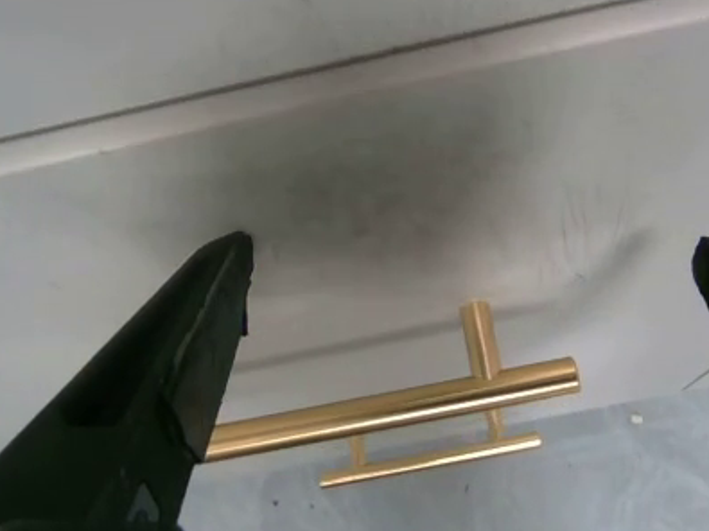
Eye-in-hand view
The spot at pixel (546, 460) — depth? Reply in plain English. Roughly 56.3 centimetres.
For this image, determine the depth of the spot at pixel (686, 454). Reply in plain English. Somewhere near 54.4 centimetres.
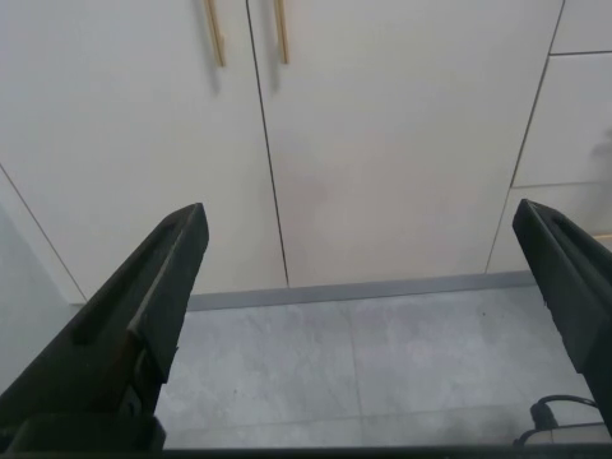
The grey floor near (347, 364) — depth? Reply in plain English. Roughly 80.4 centimetres.
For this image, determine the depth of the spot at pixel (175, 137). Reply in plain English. Somewhere near 60.1 centimetres.
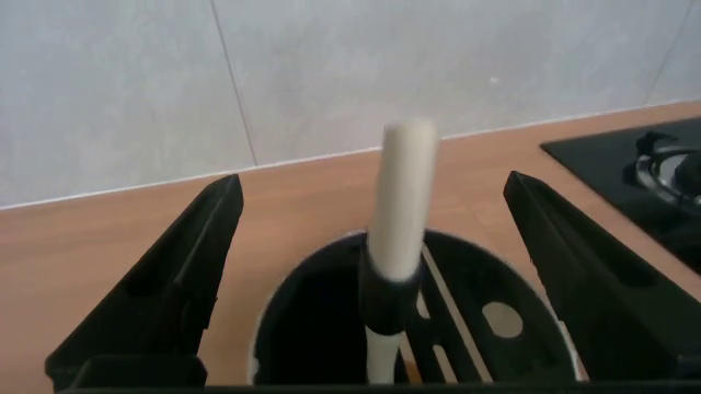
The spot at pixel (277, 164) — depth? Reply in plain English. Roughly 59.9 centimetres.
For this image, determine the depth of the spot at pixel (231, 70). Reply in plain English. Somewhere near 51.5 centimetres.
